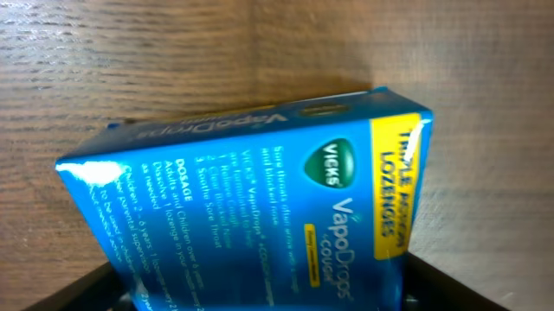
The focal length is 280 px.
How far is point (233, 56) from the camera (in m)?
0.08
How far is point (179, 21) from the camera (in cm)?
7.2
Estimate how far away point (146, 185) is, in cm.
6.2
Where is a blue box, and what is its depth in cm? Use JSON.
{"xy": [247, 206], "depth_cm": 6.3}
